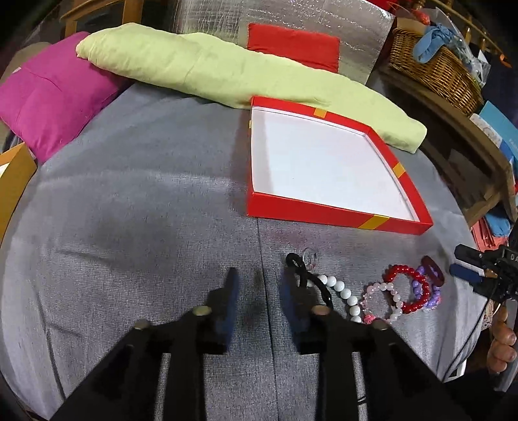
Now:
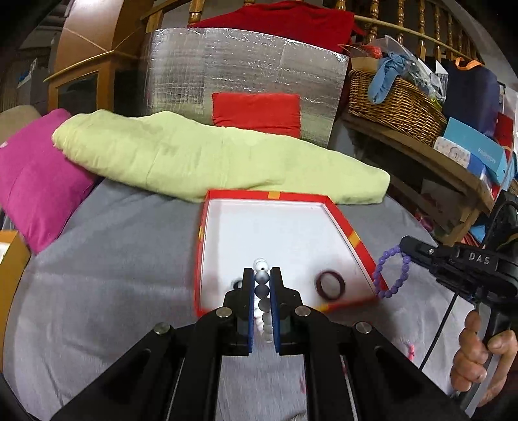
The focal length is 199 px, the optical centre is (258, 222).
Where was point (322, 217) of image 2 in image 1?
[365, 145]
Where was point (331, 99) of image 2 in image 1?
[372, 49]
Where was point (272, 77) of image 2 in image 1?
[313, 17]
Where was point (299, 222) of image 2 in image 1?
[345, 143]
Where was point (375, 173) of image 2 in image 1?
[414, 122]
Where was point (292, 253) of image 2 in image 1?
[343, 166]
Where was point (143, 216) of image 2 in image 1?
[177, 115]
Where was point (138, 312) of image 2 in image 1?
[166, 205]
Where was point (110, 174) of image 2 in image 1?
[142, 76]
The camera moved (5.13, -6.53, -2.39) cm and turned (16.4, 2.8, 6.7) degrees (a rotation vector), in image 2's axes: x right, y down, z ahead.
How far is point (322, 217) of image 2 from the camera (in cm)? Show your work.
Same point in image 1: (365, 145)
Lens distortion: too large to triangulate
Depth by eye ≈ 40.3 cm
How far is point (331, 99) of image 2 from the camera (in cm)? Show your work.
Same point in image 1: (372, 49)
Lens distortion: too large to triangulate
Depth by eye ≈ 80.8 cm
